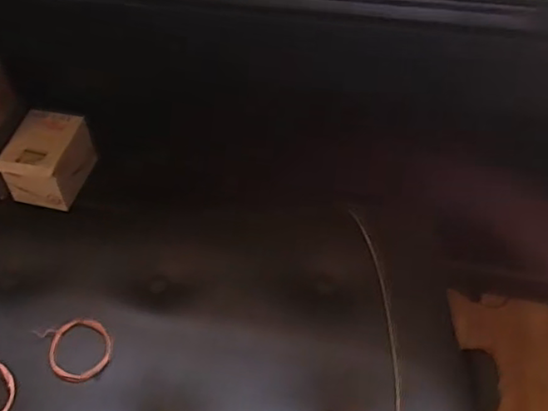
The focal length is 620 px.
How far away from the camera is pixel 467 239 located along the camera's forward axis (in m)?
1.191

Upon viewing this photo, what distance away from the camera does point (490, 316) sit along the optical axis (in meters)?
1.223

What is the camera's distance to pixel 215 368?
1.829 ft

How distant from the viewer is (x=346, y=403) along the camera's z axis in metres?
0.542

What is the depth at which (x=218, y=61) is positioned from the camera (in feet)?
3.144

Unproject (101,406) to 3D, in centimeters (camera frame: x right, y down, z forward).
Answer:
(-14.8, 17.1, 52.4)

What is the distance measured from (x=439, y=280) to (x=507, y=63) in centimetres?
54.9

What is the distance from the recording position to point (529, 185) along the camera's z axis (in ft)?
3.715

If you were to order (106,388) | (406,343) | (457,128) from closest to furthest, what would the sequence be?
1. (106,388)
2. (406,343)
3. (457,128)

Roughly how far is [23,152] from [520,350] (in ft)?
3.331

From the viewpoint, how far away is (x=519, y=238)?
1.171m

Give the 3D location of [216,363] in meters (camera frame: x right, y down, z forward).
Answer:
(-0.053, 0.141, 0.561)

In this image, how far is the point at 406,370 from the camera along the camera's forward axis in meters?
0.568

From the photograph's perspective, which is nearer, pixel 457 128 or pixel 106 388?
pixel 106 388

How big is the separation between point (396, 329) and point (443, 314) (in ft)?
0.231

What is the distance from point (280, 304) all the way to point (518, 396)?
2.287 feet

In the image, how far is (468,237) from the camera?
1.190 metres

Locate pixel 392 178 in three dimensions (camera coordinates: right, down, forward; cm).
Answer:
(19.9, -4.7, 109.2)

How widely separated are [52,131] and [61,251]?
0.654m

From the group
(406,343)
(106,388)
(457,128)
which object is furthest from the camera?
(457,128)

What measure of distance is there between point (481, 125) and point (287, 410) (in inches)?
29.47

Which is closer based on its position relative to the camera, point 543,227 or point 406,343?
point 406,343

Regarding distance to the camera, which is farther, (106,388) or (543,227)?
(543,227)
